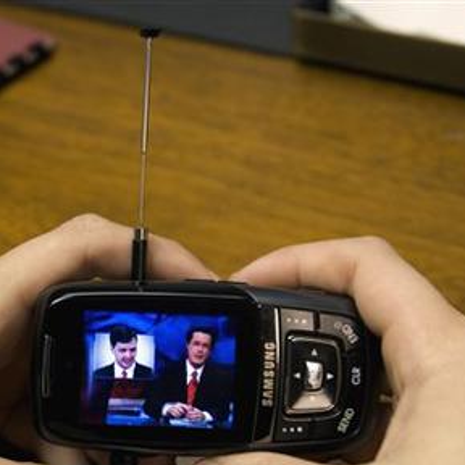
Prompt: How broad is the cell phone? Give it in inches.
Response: 1.9

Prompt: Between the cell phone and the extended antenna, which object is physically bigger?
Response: cell phone

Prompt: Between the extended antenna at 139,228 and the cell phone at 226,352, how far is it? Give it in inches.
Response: 2.2

